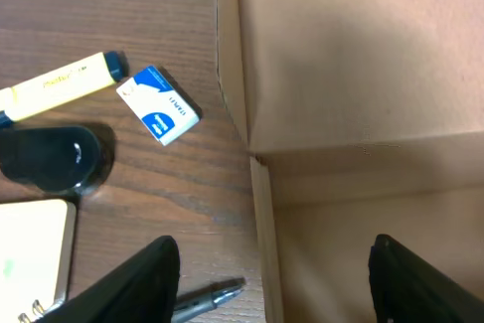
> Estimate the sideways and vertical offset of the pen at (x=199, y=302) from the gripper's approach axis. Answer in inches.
Left by 1.6 in, down by 3.5 in
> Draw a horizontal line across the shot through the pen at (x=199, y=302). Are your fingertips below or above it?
Above
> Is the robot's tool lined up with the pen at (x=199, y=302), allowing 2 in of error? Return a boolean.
False
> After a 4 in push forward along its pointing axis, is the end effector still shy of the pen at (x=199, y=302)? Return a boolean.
False
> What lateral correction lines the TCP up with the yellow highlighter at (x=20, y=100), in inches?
Left by 6.9 in
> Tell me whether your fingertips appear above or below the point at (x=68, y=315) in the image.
Above
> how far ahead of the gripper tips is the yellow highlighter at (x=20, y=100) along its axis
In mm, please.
142 mm
